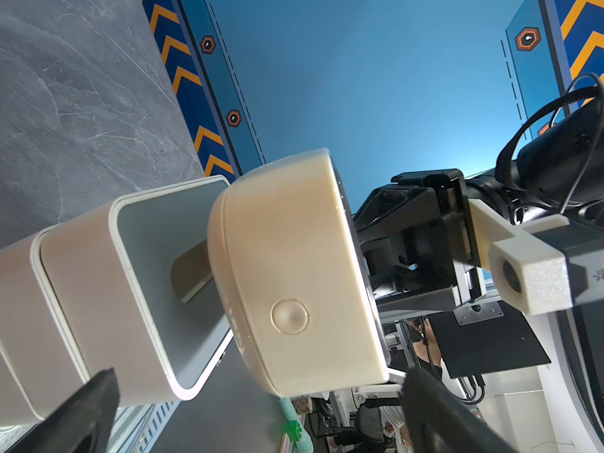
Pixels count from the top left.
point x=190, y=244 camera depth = 21.7 cm
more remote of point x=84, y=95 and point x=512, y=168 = point x=84, y=95
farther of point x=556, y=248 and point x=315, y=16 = point x=315, y=16
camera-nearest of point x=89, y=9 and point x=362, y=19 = point x=89, y=9
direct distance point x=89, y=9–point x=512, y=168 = 70.1 cm
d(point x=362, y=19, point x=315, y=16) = 10.9 cm
